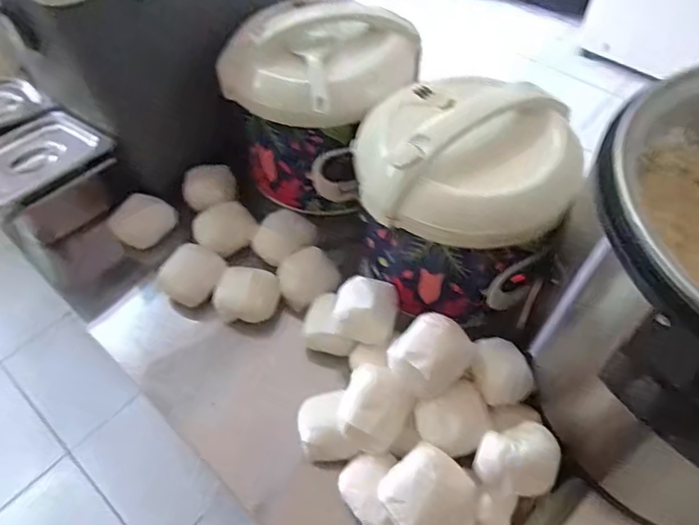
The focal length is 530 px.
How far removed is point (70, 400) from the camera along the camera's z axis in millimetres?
1535

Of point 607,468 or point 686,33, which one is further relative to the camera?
point 686,33

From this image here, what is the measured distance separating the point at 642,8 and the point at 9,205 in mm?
2370

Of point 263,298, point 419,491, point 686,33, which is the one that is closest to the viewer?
point 419,491

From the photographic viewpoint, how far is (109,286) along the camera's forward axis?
0.858 metres

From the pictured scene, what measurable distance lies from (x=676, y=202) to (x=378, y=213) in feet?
1.013

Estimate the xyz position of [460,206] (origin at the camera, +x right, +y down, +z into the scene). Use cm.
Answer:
(10.9, -5.4, 51.1)

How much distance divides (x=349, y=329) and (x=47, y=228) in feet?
1.529

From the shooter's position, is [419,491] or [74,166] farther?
[74,166]

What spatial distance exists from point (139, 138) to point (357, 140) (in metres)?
0.338

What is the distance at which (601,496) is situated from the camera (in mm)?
545

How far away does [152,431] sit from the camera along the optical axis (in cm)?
145.6

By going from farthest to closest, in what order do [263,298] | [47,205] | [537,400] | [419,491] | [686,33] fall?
1. [686,33]
2. [47,205]
3. [263,298]
4. [537,400]
5. [419,491]

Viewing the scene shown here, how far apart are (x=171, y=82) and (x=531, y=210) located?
1.660ft

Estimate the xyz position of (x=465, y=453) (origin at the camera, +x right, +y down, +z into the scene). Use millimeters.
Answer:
(119, 194, 533)

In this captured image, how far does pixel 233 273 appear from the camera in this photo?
0.689m

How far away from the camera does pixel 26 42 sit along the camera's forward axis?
677 mm

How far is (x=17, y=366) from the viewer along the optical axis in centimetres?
161.3

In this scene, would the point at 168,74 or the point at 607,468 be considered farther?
the point at 168,74

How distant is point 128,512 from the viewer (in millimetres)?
1382

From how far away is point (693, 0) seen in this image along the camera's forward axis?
1980 mm

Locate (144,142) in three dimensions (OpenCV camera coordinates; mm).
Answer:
(-289, -170, 758)
